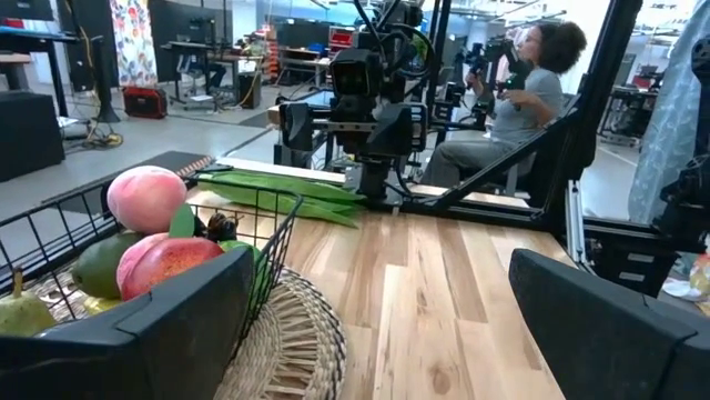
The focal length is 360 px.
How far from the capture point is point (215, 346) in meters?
0.082

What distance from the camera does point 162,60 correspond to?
504.5cm

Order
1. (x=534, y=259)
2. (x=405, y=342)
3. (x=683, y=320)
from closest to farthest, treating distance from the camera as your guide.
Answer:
(x=683, y=320) < (x=534, y=259) < (x=405, y=342)

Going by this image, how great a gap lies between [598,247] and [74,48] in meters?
4.648

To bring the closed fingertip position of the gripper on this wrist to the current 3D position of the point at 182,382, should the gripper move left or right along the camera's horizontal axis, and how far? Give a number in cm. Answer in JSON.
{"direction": "left", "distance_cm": 4.4}

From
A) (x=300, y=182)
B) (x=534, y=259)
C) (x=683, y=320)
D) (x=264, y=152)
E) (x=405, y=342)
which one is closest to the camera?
(x=683, y=320)

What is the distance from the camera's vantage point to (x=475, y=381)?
36.3 centimetres

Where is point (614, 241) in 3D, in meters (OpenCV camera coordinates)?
(0.504, 0.076, 0.698)

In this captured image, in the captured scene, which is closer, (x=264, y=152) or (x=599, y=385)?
(x=599, y=385)

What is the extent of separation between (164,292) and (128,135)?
4.466m

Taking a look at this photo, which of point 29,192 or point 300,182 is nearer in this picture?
point 300,182

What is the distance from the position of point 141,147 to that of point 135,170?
358.9 centimetres

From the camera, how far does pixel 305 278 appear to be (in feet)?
1.595

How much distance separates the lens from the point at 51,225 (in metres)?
2.009

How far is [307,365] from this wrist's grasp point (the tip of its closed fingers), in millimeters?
291

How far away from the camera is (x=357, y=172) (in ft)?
2.740

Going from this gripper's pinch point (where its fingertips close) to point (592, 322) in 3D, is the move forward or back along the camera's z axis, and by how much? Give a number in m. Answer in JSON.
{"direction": "back", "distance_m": 0.035}

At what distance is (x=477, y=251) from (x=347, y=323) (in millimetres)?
300

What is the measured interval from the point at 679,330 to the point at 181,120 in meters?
5.119

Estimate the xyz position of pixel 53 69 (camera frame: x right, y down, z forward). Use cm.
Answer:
(-282.8, -124.2, 331.1)

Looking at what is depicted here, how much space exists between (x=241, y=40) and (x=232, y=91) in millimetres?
724

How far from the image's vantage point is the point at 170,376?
6.6cm

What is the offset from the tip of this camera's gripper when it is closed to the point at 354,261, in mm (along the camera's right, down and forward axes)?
(-14, 70, 440)

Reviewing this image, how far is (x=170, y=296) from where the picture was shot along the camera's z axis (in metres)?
0.072

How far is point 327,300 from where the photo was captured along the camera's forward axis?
457mm

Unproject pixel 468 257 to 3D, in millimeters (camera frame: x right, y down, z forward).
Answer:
(185, 90, 596)

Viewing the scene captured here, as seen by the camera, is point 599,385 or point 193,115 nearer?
point 599,385
